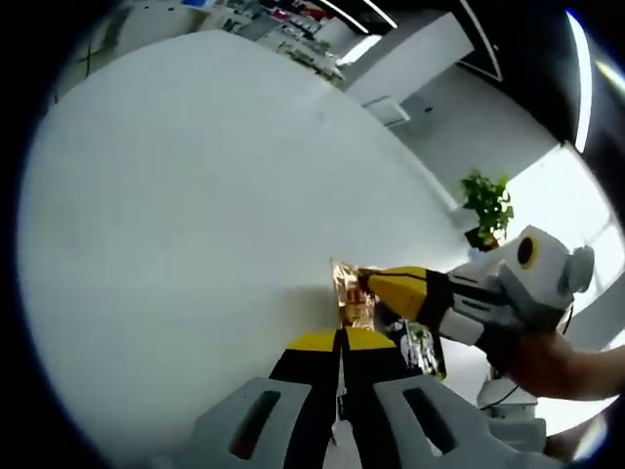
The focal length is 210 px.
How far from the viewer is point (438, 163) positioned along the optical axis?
237.1cm

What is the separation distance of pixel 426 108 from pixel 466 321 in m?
3.416

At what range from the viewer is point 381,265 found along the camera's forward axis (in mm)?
231

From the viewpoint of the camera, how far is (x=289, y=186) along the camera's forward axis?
0.632 ft

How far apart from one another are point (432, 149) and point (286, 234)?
2947mm

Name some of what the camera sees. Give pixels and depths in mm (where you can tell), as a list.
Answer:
- gold foil sachet [351,293]
- white table [176,225]: 101 mm
- green potted plant [490,203]: 785 mm
- dark printed packet [422,349]: 200 mm

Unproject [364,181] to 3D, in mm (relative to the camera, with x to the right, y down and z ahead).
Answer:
(51, -96, 328)

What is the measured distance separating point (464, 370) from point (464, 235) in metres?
0.884

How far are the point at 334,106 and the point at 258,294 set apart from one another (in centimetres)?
56.8

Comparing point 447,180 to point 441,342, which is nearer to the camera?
point 441,342

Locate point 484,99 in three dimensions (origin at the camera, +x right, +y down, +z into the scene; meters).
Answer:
(2.139, -1.997, 1.806)

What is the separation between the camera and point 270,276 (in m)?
0.133

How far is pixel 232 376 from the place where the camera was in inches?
3.24

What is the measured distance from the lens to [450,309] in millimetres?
119

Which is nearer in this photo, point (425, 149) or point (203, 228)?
point (203, 228)

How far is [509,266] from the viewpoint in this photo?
0.428 ft

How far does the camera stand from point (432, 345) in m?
0.217

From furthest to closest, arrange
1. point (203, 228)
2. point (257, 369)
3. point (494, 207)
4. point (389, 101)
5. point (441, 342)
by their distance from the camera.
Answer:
point (389, 101) > point (494, 207) > point (441, 342) > point (203, 228) > point (257, 369)
